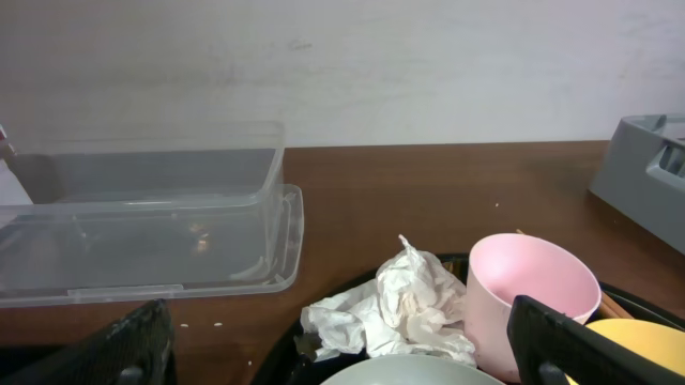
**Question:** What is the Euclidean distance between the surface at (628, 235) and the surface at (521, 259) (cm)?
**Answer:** approx 23.9 centimetres

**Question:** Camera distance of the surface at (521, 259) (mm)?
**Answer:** It's 258 millimetres away.

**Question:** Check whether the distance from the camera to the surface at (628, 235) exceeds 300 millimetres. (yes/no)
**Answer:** Yes

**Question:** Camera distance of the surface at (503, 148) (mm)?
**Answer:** I'd estimate 613 millimetres.

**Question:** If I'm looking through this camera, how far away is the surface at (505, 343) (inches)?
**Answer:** 8.7 inches.

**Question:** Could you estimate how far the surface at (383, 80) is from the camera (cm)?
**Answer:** 57.2 centimetres or so.

